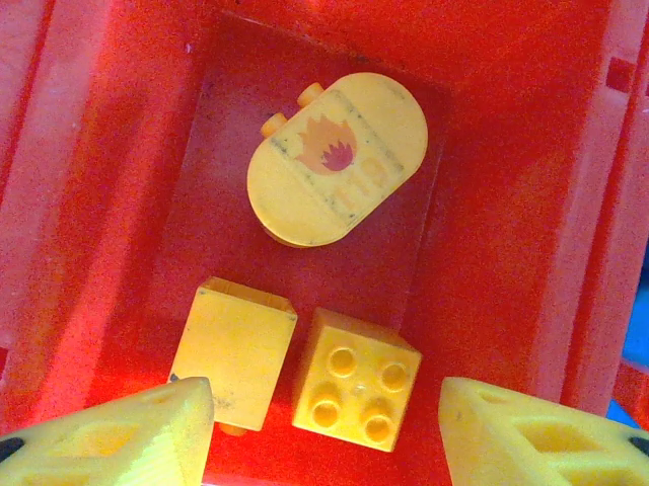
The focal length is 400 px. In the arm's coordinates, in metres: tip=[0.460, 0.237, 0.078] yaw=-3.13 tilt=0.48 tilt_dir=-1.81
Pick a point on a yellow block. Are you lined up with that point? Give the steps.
Yellow block: pixel (359, 369)
Spot straight below the gripper: (315, 368)
Error right in the image ≈ 0.013 m
Error up in the image ≈ 0.000 m
Image right, in the arm's axes = (cos(yaw), sin(yaw)) = (cos(-3.13), sin(-3.13)) = (-1.000, -0.012)
Image up, in the arm's axes = (-sin(yaw), cos(yaw)) = (0.012, -1.000)
Move = error right × image right + error up × image up = 0.013 × (-1.000, -0.012) + 0.000 × (0.012, -1.000) = (-0.013, 0.000) m
New position = tip + move = (0.460, 0.237) + (-0.013, 0.000) = (0.447, 0.237) m
Distance to move = √((-0.013)² + 0.000²) = 0.013 m
Lined up (within 0.02 m)? 0.013 < 0.02, so yes
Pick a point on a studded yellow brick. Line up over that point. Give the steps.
Studded yellow brick: pixel (239, 326)
Spot straight below the gripper: (315, 368)
Error right in the image ≈ -0.023 m
Error up in the image ≈ 0.012 m
Image right, in the arm's axes = (cos(yaw), sin(yaw)) = (cos(-3.13), sin(-3.13)) = (-1.000, -0.012)
Image up, in the arm's axes = (-sin(yaw), cos(yaw)) = (0.012, -1.000)
Move = error right × image right + error up × image up = -0.023 × (-1.000, -0.012) + 0.012 × (0.012, -1.000) = (0.023, -0.012) m
New position = tip + move = (0.460, 0.237) + (0.023, -0.012) = (0.483, 0.225) m
Distance to move = √(0.023² + (-0.012)²) = 0.026 m
Lined up to begin with (within 0.02 m)? 0.026 ≥ 0.02, so no
